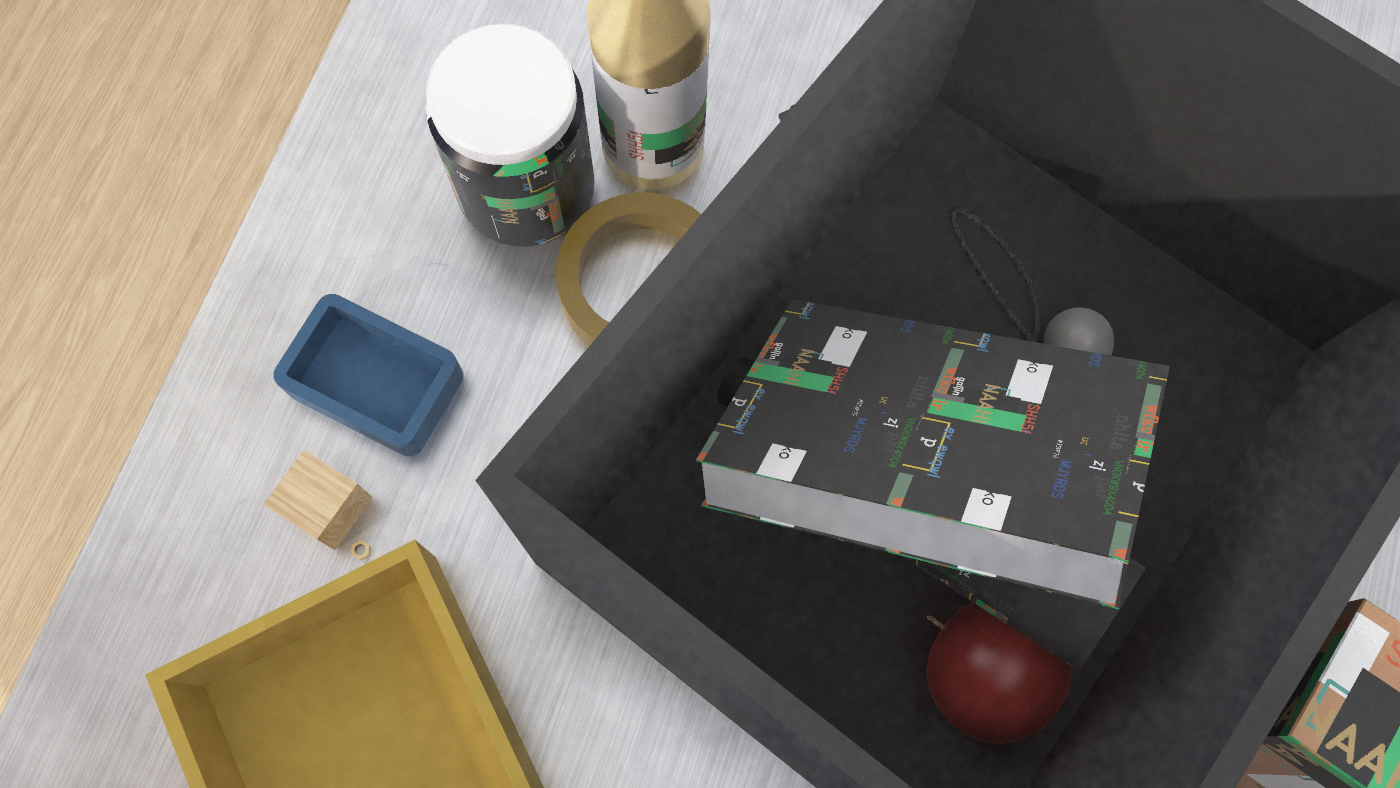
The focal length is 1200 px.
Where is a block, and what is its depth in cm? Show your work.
Pixel: (318, 499)
Edge pixels: (284, 476), (353, 522)
Apparent size = √((353 − 284)² + (522 − 476)²) = 83 px
Actual size ≈ 4.5 cm
Depth = focal length × actual size ÷ apparent size = 1200 × 4.5 ÷ 83 = 65.1 cm
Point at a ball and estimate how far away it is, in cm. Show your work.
Pixel: (1080, 331)
Edge pixels: (1049, 323), (1113, 334)
Apparent size = √((1113 − 1049)² + (334 − 323)²) = 65 px
Actual size ≈ 3.6 cm
Depth = focal length × actual size ÷ apparent size = 1200 × 3.6 ÷ 65 = 66.5 cm
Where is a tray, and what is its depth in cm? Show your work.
Pixel: (369, 374)
Edge pixels: (296, 336), (443, 411)
Apparent size = √((443 − 296)² + (411 − 336)²) = 165 px
Actual size ≈ 9.6 cm
Depth = focal length × actual size ÷ apparent size = 1200 × 9.6 ÷ 165 = 69.8 cm
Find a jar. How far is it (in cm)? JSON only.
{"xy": [511, 133], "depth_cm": 63.4}
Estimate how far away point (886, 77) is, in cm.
60.1
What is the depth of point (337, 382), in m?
0.714
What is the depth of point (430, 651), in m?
0.670
